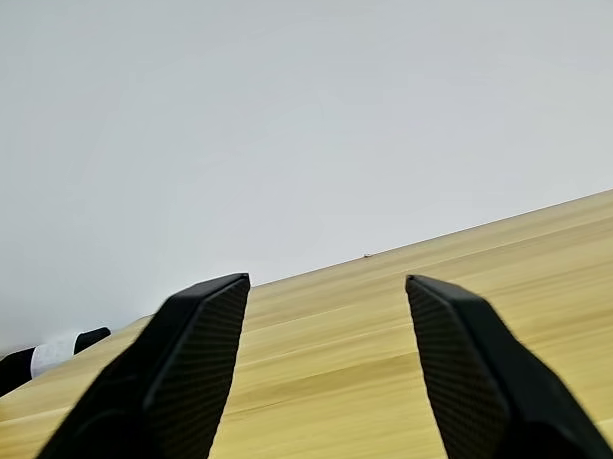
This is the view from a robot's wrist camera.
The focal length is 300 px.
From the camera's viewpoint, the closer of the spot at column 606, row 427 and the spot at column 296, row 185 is the spot at column 606, row 427.
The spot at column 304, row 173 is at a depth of 738mm.
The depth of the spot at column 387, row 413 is 231mm.
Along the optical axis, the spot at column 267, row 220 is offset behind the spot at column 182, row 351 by 705mm.
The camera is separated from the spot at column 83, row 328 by 859mm.
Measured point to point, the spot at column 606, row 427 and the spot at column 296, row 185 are 655mm apart.
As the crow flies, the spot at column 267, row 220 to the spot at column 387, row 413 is 584mm.
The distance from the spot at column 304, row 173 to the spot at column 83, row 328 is 758mm.
